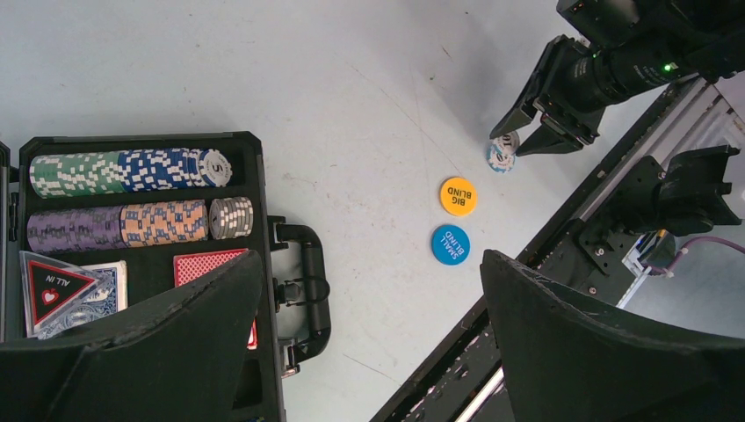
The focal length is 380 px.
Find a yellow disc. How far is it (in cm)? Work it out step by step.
Pixel: (459, 197)
Endpoints: (459, 178), (459, 215)
Size in the image = 215 − 178 = 37 px
Physical size ≈ 4.9 cm
Depth = focal length × physical size / size in the image = 380 × 4.9 / 37 = 50.3 cm
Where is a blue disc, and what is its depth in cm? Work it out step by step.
Pixel: (451, 243)
Endpoints: (451, 225), (451, 265)
Size in the image = 265 − 225 = 40 px
Physical size ≈ 4.9 cm
Depth = focal length × physical size / size in the image = 380 × 4.9 / 40 = 46.6 cm
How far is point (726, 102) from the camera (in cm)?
63.5
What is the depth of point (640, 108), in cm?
59.3
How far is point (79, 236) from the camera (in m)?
0.321
